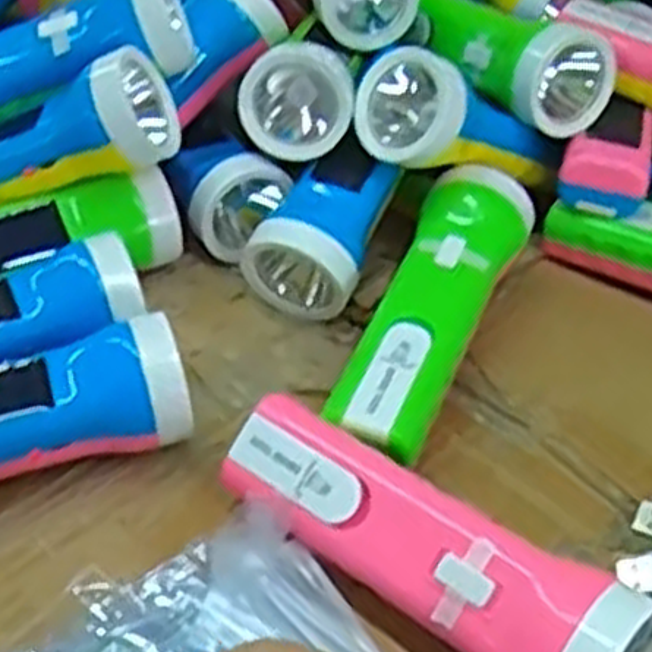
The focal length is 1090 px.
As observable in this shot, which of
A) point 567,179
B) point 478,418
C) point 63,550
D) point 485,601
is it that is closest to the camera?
point 485,601

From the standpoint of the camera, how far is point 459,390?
1.579ft

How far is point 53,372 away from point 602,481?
0.744 ft

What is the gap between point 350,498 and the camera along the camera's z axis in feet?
1.279

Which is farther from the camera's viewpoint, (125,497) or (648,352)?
(648,352)

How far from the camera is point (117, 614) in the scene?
38.3 centimetres

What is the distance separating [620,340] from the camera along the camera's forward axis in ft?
1.712

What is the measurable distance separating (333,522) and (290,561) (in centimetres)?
2.4

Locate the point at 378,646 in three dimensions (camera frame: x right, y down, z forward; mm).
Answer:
(19, 113, 391)

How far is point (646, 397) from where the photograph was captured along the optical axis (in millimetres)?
489

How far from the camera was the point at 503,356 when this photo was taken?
0.504 meters

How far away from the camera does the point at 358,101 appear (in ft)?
1.677

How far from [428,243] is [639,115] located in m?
0.151

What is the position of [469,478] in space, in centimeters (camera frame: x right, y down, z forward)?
(5.9, 6.3, 45.3)

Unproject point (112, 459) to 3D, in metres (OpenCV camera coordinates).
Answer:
(-0.087, 0.054, 0.446)

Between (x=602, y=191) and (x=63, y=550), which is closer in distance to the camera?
(x=63, y=550)

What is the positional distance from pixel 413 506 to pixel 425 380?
0.268ft

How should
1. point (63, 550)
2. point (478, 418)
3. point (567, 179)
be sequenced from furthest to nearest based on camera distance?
1. point (567, 179)
2. point (478, 418)
3. point (63, 550)

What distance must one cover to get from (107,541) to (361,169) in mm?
215

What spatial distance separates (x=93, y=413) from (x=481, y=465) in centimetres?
16.1

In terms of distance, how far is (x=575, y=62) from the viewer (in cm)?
53.1

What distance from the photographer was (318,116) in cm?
52.8

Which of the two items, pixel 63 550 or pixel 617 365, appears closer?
pixel 63 550
